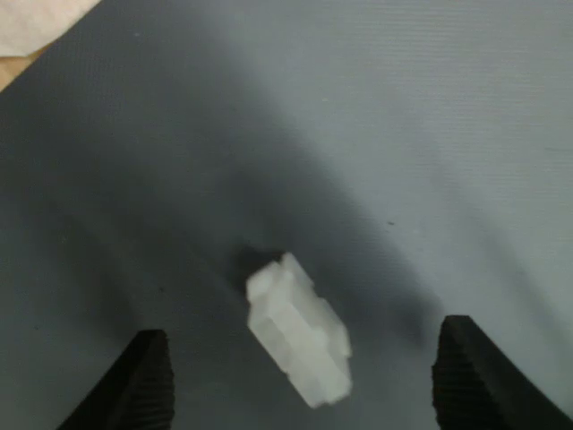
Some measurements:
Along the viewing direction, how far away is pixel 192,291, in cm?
That's 13.0 centimetres.
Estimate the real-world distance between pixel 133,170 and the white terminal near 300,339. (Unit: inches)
About 2.1 inches apart.
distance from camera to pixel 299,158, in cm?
Approximately 11.9 centimetres.
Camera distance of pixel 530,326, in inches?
Looks like 5.0 inches.
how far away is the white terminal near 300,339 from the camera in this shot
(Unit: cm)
It's roughly 11.1 centimetres from the lens.
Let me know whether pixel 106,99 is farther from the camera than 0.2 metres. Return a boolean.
false
